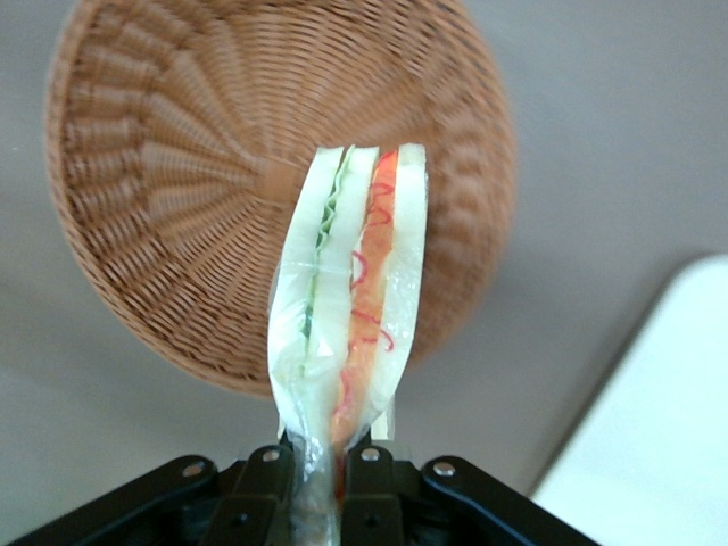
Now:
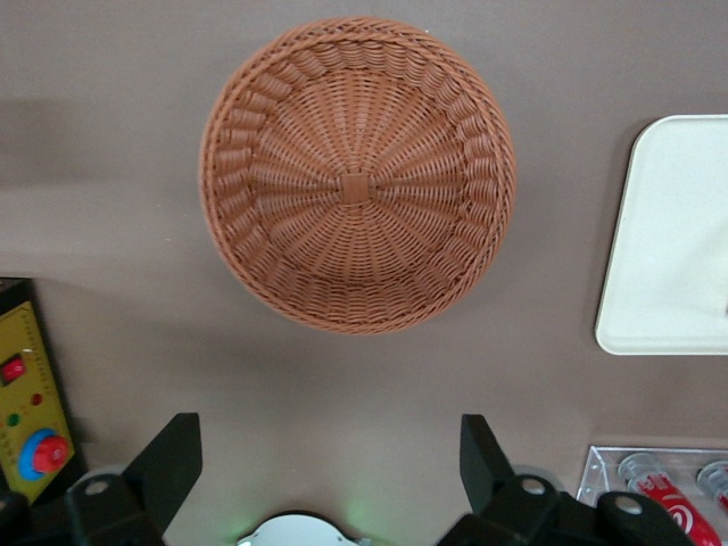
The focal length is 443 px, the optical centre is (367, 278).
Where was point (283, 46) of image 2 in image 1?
out of view
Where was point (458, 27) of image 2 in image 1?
[500, 19]
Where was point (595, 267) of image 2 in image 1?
[562, 419]
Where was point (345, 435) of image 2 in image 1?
hidden
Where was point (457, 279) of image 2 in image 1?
hidden
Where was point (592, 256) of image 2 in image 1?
[563, 402]
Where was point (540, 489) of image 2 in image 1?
on the gripper
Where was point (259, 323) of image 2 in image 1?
[101, 310]
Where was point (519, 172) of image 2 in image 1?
[509, 251]
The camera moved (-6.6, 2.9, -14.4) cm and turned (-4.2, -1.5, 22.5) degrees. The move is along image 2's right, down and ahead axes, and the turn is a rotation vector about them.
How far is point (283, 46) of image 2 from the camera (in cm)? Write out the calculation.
In image 1: out of view, so can't triangulate
Depth ≈ 36.1 cm
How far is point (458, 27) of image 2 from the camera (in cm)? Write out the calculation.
In image 1: (500, 19)
Lens distortion: small
With the camera's turn undone = (500, 19) rotated by (4.2, 1.5, -22.5) degrees = (397, -64)
Parallax in y = -64 − 27 = -91 px
Pixels from centre = -64 − 278 = -342 px
Depth = (focal length × move down − pixels from centre × move ahead) / parallax = (443 × 2.9 − (-342) × (-14.4)) / (-91) = (1284.7 − 4924.8) / (-91) = -3640.1 / (-91) = 40.0 cm
